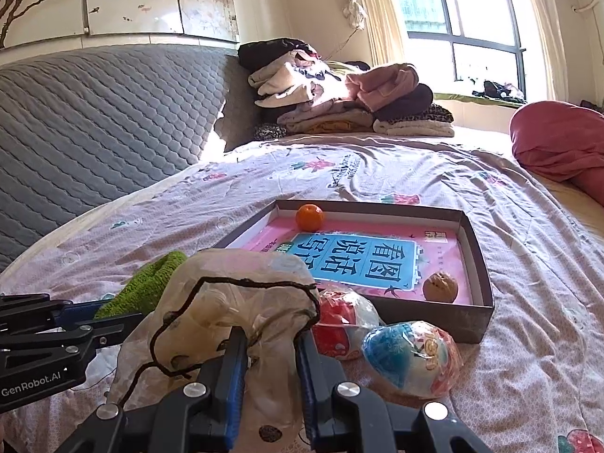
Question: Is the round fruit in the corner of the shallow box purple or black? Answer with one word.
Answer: Orange

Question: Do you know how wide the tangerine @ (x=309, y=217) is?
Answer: Maybe 0.042 m.

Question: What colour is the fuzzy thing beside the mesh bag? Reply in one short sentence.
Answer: The fuzzy thing is green.

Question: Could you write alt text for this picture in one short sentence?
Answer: Gripper jaws beside a drawstring bag on a floral bedsheet, with a shallow box and wrapped items nearby.

